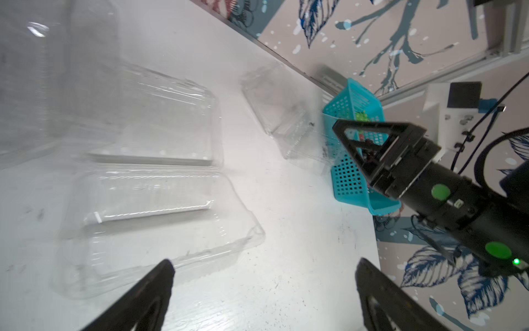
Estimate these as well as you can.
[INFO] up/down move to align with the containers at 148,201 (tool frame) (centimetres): down: 6.8
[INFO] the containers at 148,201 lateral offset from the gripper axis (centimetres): left: 15.3
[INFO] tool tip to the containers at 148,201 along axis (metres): 0.137
